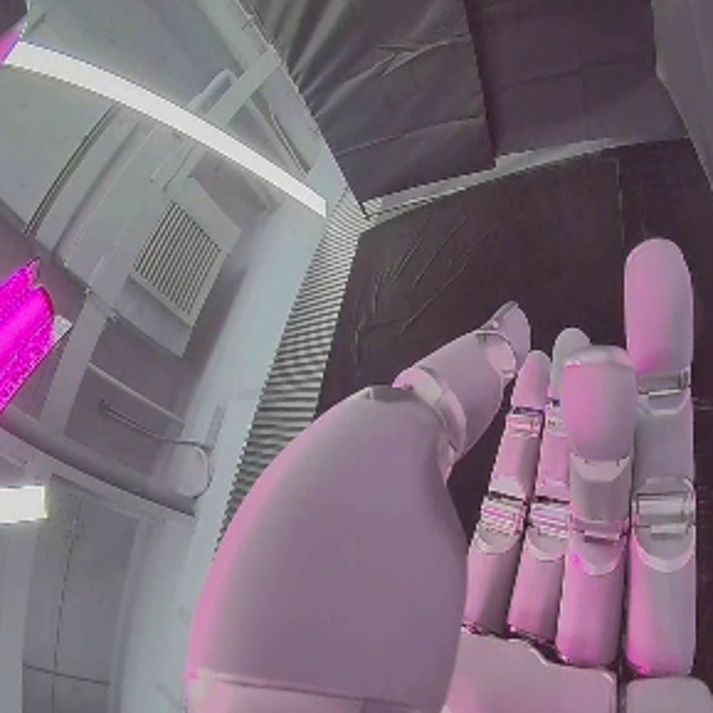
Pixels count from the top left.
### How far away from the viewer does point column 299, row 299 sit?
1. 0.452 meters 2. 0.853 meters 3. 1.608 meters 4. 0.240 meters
3

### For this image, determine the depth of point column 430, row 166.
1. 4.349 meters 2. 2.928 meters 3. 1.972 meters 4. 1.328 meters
4

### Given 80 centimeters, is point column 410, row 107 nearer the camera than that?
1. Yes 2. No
2

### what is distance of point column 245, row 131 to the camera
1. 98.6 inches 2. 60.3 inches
1

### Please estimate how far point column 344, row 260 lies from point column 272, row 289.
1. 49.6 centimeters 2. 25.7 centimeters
1

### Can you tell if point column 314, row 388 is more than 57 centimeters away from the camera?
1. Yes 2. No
1

